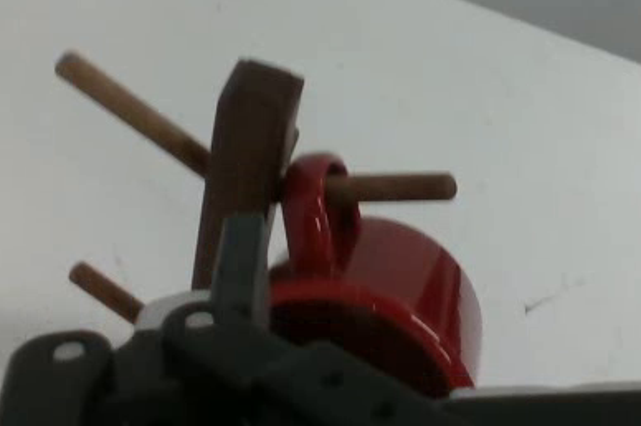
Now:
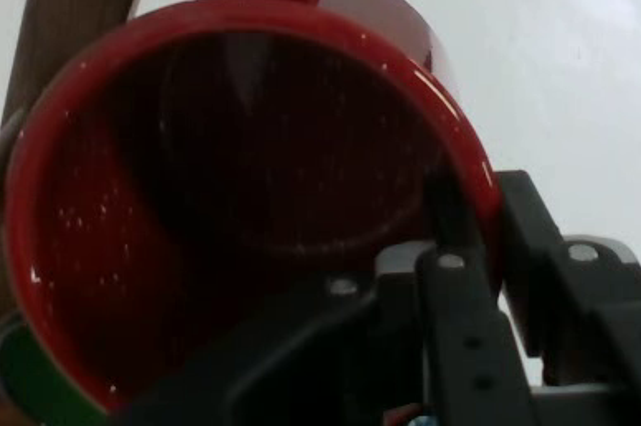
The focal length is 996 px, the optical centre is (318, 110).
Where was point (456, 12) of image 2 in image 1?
[532, 164]
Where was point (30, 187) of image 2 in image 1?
hidden
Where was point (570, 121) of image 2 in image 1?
out of view
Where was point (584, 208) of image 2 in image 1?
out of view
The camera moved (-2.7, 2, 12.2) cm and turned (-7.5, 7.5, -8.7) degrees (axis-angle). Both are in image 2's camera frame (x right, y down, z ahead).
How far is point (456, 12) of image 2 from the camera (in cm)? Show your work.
Same point in image 1: (532, 164)
Lens distortion: small
Corrected for the turn = (532, 164) rotated by (7.5, -7.5, 8.7) degrees = (398, 55)
Shift in x = 398 - 456 = -58 px
Pixels from centre = 398 - 318 = 80 px
Depth = (focal length * move right - pixels from centre * move ahead) / shift = (996 * (-2.7) - 80 * 12.2) / (-58) = (-2689.2 - 976) / (-58) = -3665.2 / (-58) = 63.2 cm
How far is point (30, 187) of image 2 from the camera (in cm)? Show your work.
Same point in image 1: hidden, so can't triangulate
Depth ≈ 18.6 cm
